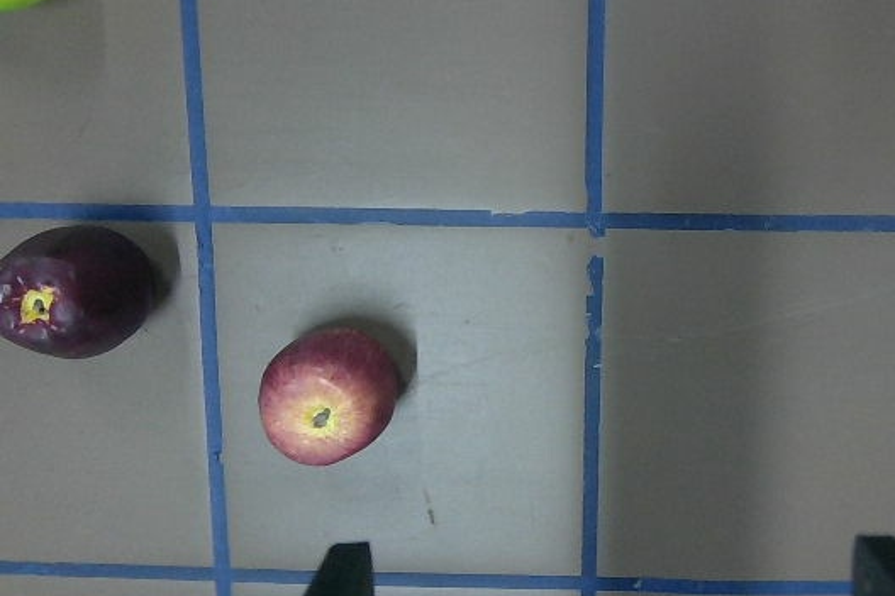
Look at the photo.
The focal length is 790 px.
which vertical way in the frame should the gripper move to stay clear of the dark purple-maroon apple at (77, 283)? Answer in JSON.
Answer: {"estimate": "down"}
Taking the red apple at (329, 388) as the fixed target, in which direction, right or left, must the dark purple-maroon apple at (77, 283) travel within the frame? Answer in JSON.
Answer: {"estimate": "right"}
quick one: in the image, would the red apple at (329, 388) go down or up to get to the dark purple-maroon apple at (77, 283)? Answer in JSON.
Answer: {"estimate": "up"}
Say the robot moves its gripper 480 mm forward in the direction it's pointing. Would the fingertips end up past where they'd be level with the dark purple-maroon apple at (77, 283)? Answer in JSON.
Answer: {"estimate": true}
